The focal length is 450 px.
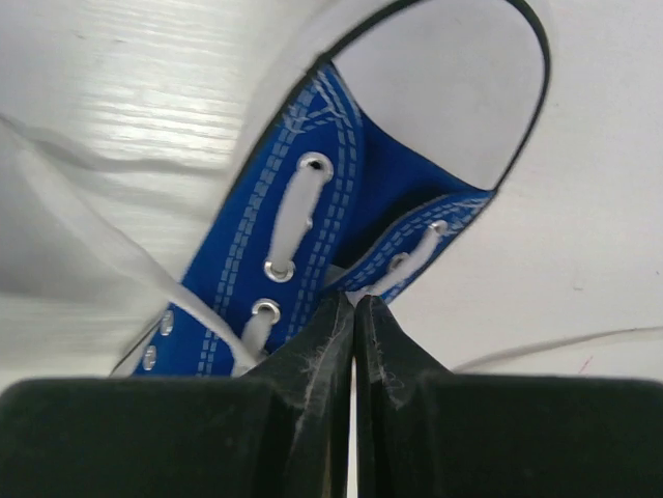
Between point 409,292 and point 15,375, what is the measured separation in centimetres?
18.9

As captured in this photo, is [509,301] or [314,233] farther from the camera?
[509,301]

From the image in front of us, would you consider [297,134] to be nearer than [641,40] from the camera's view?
Yes

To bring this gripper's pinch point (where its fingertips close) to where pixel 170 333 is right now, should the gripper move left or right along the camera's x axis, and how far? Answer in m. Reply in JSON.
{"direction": "left", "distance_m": 0.064}

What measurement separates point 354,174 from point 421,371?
6.4 cm

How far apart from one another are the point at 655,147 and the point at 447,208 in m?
0.12

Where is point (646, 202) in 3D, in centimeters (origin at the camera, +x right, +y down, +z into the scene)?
(14.9, -2.2, 19.9)

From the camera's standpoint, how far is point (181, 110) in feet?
0.52

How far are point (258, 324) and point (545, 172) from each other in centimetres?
13.5

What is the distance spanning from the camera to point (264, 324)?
14.4 centimetres

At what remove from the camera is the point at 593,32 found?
0.15 metres

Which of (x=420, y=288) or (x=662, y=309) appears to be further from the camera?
(x=662, y=309)

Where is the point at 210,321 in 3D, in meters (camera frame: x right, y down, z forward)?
(-0.038, 0.023, 0.144)

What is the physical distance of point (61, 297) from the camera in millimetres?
196

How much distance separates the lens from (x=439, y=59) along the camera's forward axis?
0.513 feet

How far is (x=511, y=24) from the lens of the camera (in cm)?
15.2

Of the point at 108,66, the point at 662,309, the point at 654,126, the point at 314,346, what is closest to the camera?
the point at 314,346

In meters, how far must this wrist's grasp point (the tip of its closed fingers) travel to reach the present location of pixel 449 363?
0.12

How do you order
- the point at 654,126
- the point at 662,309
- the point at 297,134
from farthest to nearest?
the point at 662,309 → the point at 654,126 → the point at 297,134

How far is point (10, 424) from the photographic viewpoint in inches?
1.32

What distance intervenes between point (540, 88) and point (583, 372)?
0.611 feet

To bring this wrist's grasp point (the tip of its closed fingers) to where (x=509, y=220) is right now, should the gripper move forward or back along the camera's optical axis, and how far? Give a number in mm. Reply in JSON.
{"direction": "forward", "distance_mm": 48}

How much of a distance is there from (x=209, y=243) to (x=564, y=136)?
145mm

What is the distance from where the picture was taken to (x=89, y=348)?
0.698 feet

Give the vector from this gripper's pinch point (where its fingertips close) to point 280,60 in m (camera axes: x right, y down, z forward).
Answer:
(-0.025, -0.081, 0.003)

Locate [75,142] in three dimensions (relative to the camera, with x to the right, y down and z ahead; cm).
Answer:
(-8.9, -3.7, 16.1)

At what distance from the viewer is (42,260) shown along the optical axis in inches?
7.32
